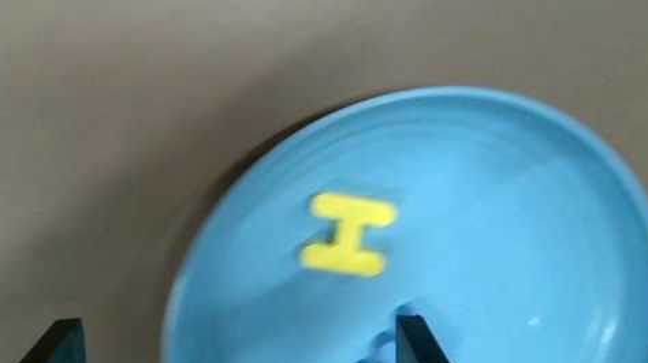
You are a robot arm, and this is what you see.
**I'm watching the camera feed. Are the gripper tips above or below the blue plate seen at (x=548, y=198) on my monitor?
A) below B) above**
A) below

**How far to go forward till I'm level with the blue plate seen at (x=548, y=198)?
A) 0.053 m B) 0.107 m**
A) 0.053 m

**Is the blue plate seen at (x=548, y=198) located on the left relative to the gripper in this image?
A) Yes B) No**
B) No

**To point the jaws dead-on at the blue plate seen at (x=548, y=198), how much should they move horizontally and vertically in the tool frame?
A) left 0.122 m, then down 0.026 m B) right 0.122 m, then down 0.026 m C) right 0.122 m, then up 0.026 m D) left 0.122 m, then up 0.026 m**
C) right 0.122 m, then up 0.026 m

